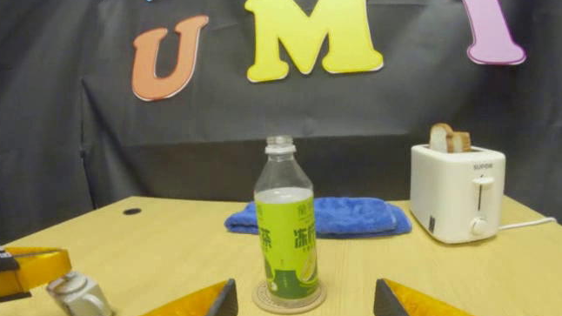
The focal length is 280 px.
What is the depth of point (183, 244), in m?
0.470
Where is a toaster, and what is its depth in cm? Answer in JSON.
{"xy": [456, 178], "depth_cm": 38.1}
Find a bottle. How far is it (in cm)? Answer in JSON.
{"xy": [282, 191], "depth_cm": 26.5}
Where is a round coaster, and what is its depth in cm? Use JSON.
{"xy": [262, 297], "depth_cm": 30.6}
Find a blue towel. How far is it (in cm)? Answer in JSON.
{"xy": [347, 217], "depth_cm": 51.1}
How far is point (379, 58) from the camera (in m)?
0.614
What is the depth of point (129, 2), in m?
0.814
